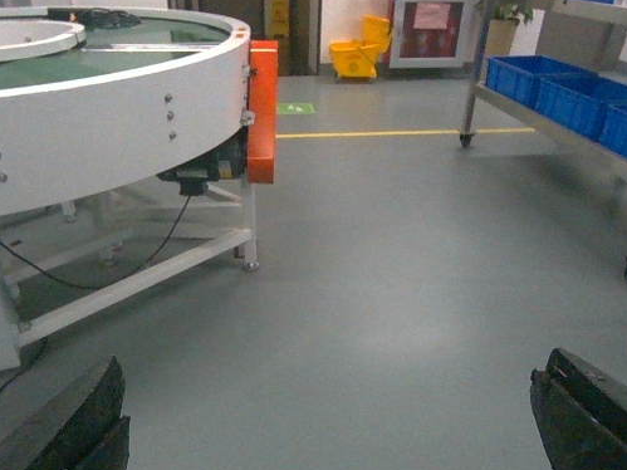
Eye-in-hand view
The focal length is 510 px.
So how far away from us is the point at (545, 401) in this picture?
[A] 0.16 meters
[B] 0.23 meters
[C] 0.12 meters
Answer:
C
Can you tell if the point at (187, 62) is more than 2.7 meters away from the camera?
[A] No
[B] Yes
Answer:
A
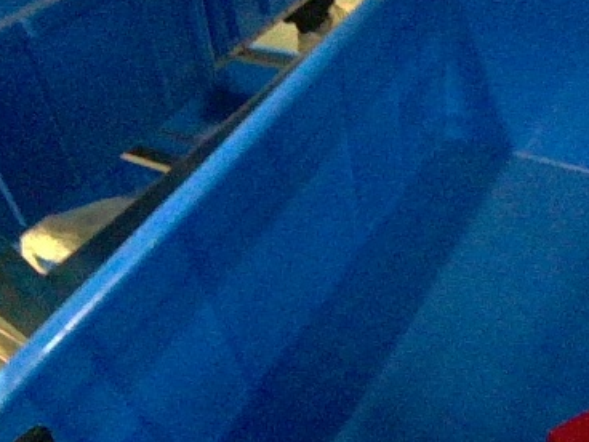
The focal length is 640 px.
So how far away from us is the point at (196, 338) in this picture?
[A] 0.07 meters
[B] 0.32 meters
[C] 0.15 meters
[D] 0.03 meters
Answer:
B
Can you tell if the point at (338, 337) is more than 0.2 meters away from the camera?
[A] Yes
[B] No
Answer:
A
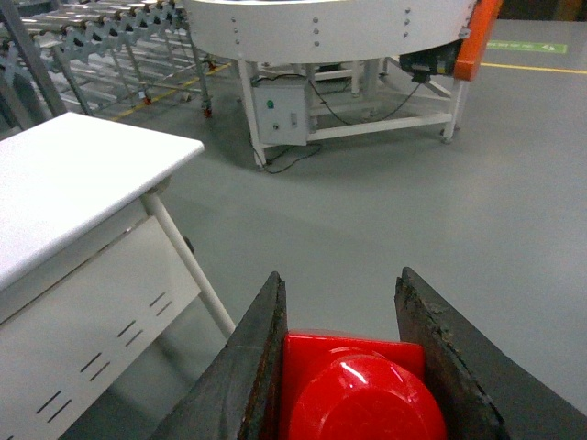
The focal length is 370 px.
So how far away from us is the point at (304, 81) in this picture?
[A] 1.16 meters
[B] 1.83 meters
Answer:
B
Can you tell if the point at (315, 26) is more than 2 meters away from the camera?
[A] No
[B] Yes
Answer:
A
